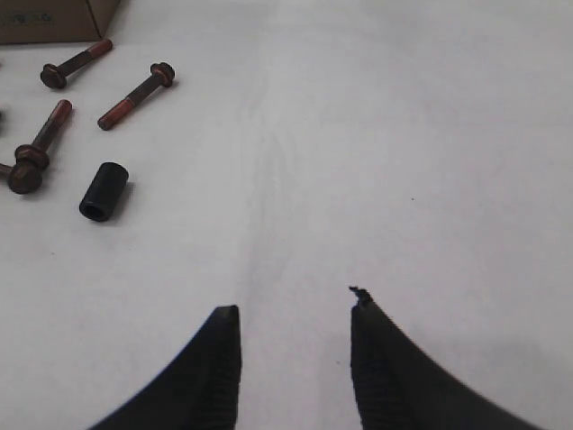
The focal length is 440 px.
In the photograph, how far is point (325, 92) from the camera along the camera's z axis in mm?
364

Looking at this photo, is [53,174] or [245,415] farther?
[53,174]

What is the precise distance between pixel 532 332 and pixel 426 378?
180 millimetres

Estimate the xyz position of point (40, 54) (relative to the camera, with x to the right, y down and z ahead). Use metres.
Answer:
(-0.221, -0.145, 0.399)

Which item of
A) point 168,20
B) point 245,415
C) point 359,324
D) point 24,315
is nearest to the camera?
point 359,324

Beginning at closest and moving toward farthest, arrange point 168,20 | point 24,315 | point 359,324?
1. point 359,324
2. point 24,315
3. point 168,20

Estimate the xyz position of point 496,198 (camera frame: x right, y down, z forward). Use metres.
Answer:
(0.137, -0.011, 0.287)

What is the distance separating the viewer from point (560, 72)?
38.6 cm

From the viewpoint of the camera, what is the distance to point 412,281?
245 millimetres

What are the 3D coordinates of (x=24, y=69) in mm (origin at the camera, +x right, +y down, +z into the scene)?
(-225, -125, 382)

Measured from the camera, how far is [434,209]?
280 mm

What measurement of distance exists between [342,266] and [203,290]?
7.9cm

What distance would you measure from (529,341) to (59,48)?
43.4 cm

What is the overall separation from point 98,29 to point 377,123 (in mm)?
273

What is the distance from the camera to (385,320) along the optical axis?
0.104m

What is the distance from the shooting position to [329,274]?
248 millimetres

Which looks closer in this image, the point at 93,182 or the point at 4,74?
the point at 93,182

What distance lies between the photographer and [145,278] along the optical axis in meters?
0.247

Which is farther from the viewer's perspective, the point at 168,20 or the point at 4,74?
the point at 168,20

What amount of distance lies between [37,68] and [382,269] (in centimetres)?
34.0

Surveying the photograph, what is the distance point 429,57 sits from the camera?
402 mm

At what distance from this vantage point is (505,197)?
0.287m

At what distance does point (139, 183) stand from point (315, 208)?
0.388ft
